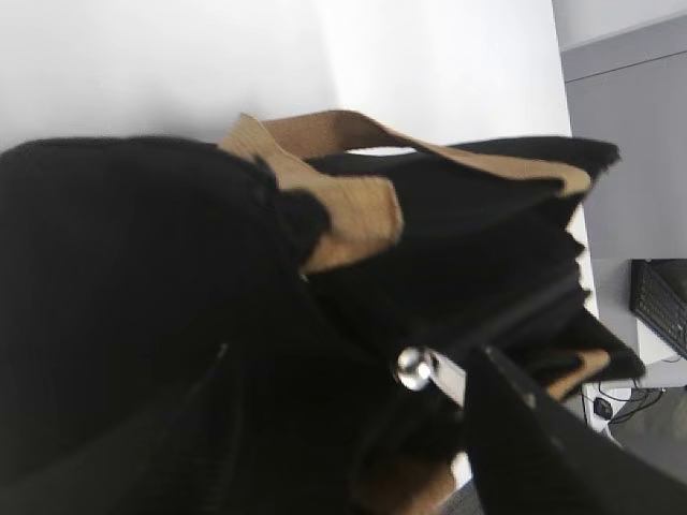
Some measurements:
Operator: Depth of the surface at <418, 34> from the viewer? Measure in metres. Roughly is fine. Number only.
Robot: 0.42
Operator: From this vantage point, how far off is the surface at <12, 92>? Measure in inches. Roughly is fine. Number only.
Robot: 10
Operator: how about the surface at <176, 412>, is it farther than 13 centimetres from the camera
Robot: Nope.
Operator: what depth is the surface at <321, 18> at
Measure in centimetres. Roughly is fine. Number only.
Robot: 36
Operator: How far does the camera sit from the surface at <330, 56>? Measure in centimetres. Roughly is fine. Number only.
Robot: 36
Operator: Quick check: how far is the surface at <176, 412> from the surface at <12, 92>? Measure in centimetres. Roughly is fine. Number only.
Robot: 22
